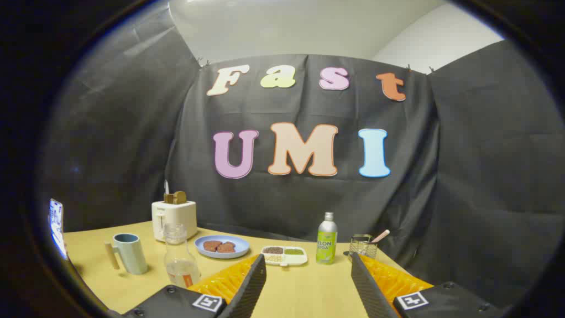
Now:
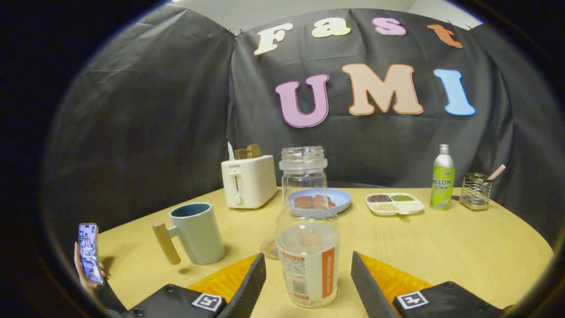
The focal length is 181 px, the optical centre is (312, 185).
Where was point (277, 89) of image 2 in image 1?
[215, 137]
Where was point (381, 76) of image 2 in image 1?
[304, 137]
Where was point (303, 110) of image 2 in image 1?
[231, 162]
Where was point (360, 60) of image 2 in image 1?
[291, 118]
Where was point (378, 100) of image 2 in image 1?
[296, 161]
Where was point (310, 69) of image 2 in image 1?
[246, 122]
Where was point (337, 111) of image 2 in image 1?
[259, 167]
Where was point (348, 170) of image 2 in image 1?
[263, 221]
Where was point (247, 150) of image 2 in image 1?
[174, 196]
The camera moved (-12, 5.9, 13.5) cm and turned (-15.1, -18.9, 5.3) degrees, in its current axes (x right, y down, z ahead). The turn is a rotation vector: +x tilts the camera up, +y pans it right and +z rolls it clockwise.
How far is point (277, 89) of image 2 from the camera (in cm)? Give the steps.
Same point in image 1: (215, 137)
Lens distortion: too large to triangulate
Estimated depth ≈ 92.7 cm
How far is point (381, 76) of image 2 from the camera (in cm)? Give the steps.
Same point in image 1: (304, 137)
Lens distortion: too large to triangulate
Estimated depth ≈ 68.4 cm
